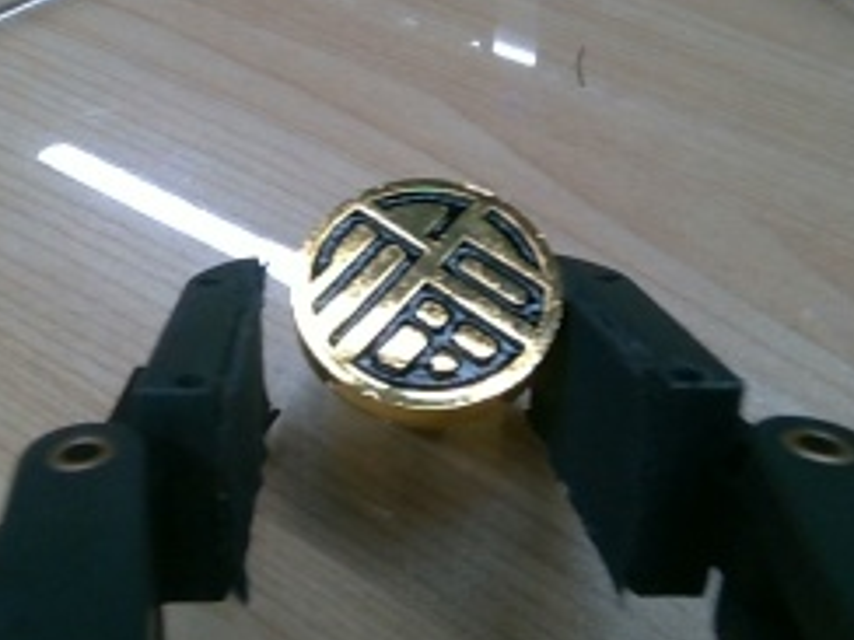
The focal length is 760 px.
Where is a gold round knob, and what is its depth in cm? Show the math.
Position in the image: (425, 292)
Edges: (317, 363), (542, 235)
Span in pixels = sqrt((542 - 317)^2 + (363 - 235)^2) = 259 px
True span ≈ 3.0 cm
Distance from the camera = focal length * true span / span in pixels = 760 * 3.0 / 259 = 8.8 cm
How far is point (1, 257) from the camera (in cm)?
13.2
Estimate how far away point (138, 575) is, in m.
0.052
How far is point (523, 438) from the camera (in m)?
0.109
